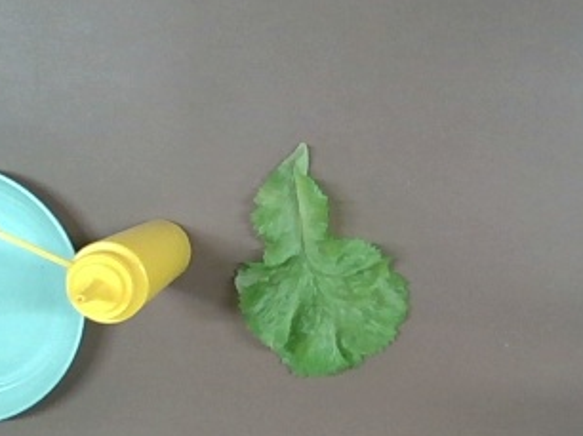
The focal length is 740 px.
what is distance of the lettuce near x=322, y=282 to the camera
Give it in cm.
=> 54.9 cm
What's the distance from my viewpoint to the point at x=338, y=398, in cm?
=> 56.4 cm
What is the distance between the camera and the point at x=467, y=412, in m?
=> 0.557 m
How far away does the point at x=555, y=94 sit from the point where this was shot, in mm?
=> 533 mm
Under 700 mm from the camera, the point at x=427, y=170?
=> yes
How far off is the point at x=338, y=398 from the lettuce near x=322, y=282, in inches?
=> 3.7 in
